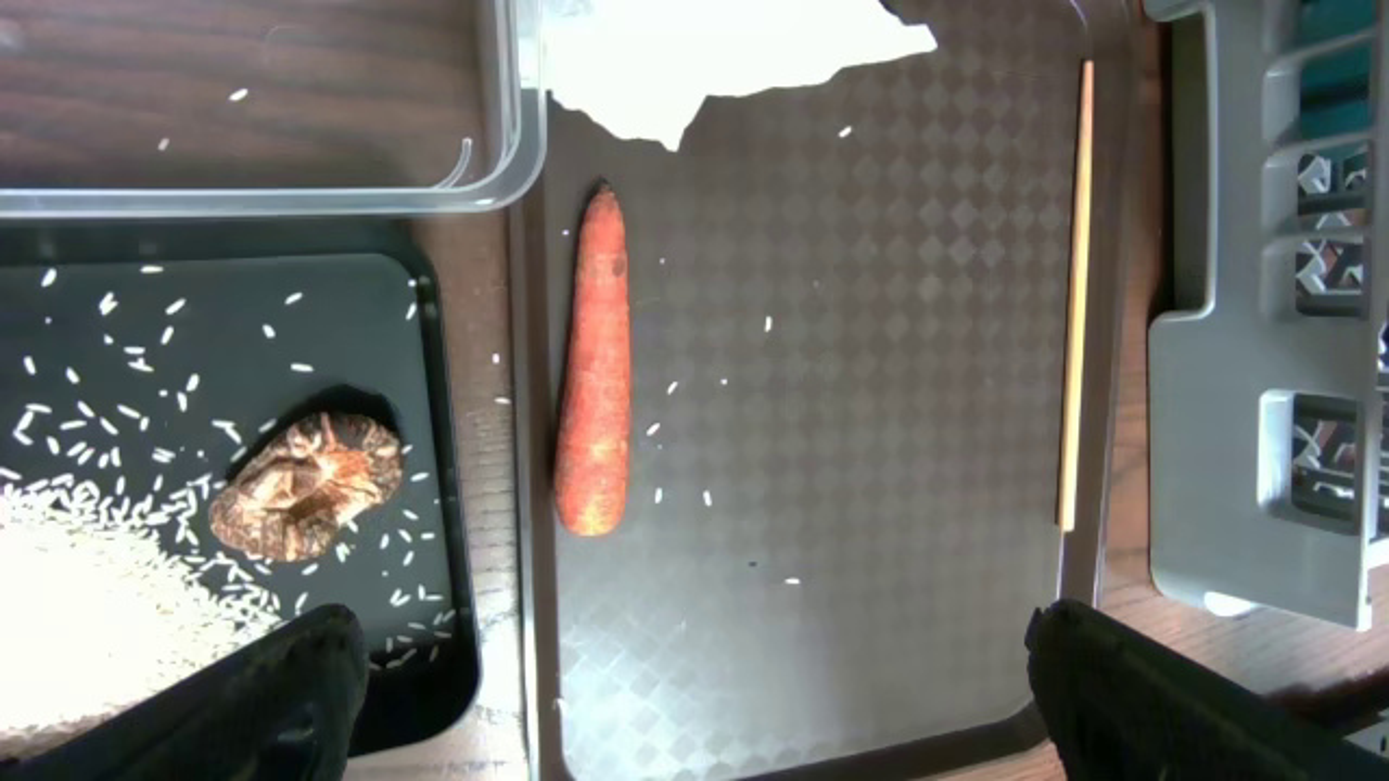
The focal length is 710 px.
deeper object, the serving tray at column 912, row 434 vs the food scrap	serving tray
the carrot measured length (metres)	0.14
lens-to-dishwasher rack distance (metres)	0.35
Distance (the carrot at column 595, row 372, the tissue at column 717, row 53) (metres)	0.13
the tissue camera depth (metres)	0.27
